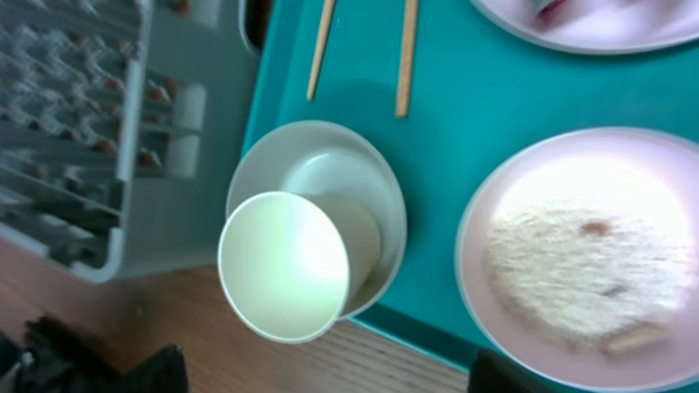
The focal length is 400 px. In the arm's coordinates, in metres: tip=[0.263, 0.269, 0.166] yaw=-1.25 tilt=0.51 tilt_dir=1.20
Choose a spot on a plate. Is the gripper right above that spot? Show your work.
Plate: at (655, 370)
Spot straight below the gripper: (435, 248)
Offset right in the picture: about 0.106 m
Offset up in the picture: about -0.040 m
Picture right, in the arm's axes = (cos(yaw), sin(yaw)) = (cos(-1.25), sin(-1.25)) = (0.315, -0.949)
Picture up, in the arm's axes = (-sin(yaw), cos(yaw)) = (0.949, 0.315)
Move = offset right * picture right + offset up * picture up = 0.106 * (0.315, -0.949) + (-0.040) * (0.949, 0.315) = (-0.005, -0.113) m
Target = tip + move = (0.263, 0.269) + (-0.005, -0.113) = (0.258, 0.156) m
Distance to move = sqrt((-0.005)^2 + (-0.113)^2) = 0.113 m
Lined up (within 0.02 m)? 0.113 >= 0.02, so no
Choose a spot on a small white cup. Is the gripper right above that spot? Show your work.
Small white cup: at (300, 242)
Spot straight below the gripper: (435, 248)
Offset right in the picture: about -0.062 m
Offset up in the picture: about 0.009 m
Picture right, in the arm's axes = (cos(yaw), sin(yaw)) = (cos(-1.25), sin(-1.25)) = (0.315, -0.949)
Picture up, in the arm's axes = (-sin(yaw), cos(yaw)) = (0.949, 0.315)
Move = offset right * picture right + offset up * picture up = -0.062 * (0.315, -0.949) + 0.009 * (0.949, 0.315) = (-0.011, 0.062) m
Target = tip + move = (0.263, 0.269) + (-0.011, 0.062) = (0.252, 0.331) m
Distance to move = sqrt((-0.011)^2 + 0.062^2) = 0.063 m
Lined up (within 0.02 m)? 0.063 >= 0.02, so no
